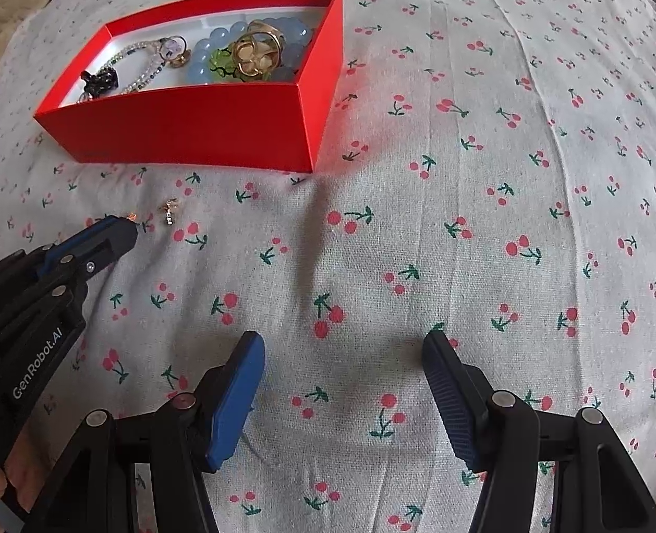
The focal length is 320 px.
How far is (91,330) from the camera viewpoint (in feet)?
0.435

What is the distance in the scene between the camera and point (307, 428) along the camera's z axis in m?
0.107

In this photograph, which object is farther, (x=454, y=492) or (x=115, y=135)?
(x=115, y=135)

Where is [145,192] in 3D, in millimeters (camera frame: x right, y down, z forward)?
(-101, -40, 153)

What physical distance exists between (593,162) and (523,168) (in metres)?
0.058

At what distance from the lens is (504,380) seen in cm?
10.9

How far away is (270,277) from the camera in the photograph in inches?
5.30

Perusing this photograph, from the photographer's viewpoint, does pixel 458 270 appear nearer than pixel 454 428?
No

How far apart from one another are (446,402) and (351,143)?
0.398ft

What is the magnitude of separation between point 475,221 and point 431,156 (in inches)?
1.47

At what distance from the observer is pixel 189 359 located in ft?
0.411

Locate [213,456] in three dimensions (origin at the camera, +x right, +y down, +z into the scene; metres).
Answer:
(-0.028, 0.046, 0.064)

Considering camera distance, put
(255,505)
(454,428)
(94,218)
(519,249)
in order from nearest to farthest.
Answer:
(454,428) < (255,505) < (519,249) < (94,218)

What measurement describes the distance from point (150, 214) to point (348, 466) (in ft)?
0.493

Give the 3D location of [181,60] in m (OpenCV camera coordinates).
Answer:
(-0.085, -0.114, 0.139)

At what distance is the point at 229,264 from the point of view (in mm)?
138

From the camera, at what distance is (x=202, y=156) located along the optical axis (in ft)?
0.481

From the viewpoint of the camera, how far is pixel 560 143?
13.7 centimetres

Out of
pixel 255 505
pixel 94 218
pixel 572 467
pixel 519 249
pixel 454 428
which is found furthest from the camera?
pixel 94 218

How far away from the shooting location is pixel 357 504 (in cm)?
9.4

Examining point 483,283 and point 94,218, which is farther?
point 94,218

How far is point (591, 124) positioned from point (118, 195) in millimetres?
299

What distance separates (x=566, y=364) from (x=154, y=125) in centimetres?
21.8
